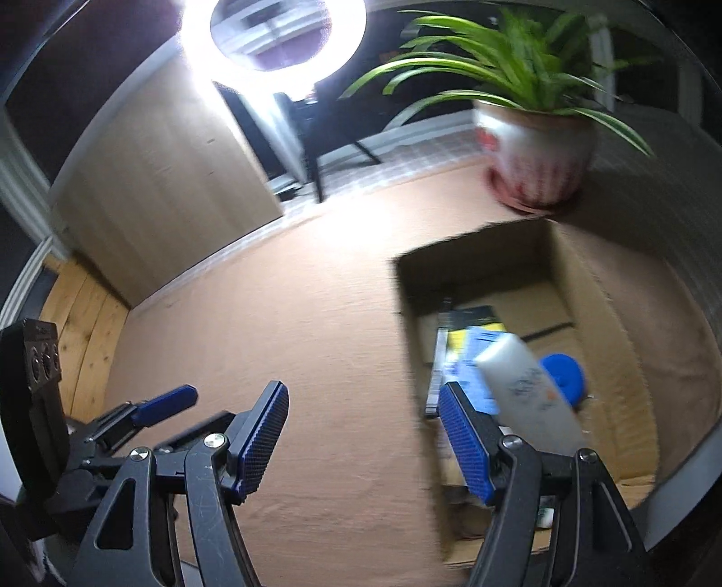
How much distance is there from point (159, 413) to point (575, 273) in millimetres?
366

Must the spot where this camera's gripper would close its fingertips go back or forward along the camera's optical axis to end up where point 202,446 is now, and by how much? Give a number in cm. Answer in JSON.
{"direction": "back", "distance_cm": 6.3}

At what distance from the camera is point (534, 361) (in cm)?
15.4

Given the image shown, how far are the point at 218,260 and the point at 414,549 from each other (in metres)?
0.580

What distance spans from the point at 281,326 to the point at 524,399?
292mm

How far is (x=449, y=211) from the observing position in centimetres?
35.5

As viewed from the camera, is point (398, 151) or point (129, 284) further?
point (129, 284)

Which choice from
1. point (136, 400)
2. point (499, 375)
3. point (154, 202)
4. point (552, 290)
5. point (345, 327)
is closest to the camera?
point (499, 375)

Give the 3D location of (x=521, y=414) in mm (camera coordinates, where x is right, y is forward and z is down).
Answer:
(97, 141, 62)

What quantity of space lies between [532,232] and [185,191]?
1.911 feet

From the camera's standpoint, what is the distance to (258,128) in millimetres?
455

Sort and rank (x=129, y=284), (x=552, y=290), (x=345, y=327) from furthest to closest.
(x=129, y=284) > (x=345, y=327) > (x=552, y=290)

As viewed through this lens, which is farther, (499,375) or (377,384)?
(377,384)

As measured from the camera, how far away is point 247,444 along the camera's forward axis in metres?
0.073

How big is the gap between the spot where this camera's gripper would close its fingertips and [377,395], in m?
0.137

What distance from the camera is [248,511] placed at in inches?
8.99

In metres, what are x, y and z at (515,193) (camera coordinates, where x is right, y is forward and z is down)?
(0.203, 0.303, -0.157)

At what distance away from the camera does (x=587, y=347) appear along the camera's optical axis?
0.191 metres

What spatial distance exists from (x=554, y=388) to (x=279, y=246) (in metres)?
0.433

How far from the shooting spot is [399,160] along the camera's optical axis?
1.572 feet

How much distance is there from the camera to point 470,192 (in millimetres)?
362

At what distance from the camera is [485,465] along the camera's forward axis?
0.209ft

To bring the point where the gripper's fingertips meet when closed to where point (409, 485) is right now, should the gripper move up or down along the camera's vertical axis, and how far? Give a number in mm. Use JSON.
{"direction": "down", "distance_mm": 111}

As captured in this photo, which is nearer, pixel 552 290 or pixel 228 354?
pixel 552 290

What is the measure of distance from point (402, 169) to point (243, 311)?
0.370m

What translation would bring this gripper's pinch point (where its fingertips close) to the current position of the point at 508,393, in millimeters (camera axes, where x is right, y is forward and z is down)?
(89, 20, 13)

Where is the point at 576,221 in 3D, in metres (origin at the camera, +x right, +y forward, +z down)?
(0.281, 0.270, -0.119)
